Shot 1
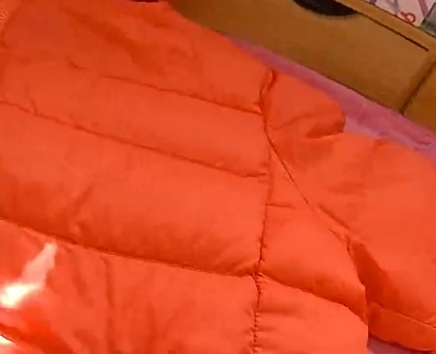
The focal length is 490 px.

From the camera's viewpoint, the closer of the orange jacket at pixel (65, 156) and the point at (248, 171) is the orange jacket at pixel (65, 156).
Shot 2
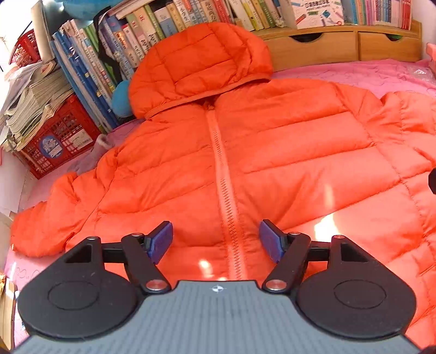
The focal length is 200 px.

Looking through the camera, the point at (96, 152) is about 34.2 cm away.
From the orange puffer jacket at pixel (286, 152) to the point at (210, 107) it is 15.4 cm.
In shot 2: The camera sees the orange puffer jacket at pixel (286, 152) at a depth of 18.3 cm.
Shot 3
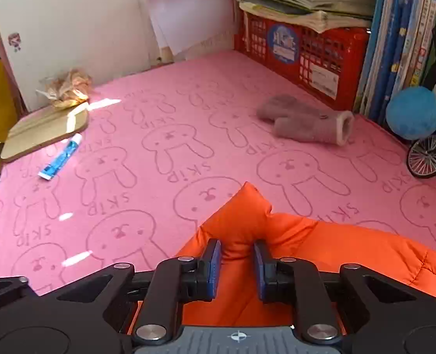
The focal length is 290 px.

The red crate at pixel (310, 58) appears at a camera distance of 37.8 cm.
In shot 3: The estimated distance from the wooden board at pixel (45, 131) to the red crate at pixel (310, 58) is 42.5 cm.
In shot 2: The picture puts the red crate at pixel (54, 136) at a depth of 39.5 cm.
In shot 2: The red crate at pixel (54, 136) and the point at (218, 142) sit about 45.6 cm from each other.
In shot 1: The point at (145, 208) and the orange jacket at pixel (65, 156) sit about 4.2 cm from each other.
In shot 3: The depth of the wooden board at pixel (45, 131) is 41.0 cm.
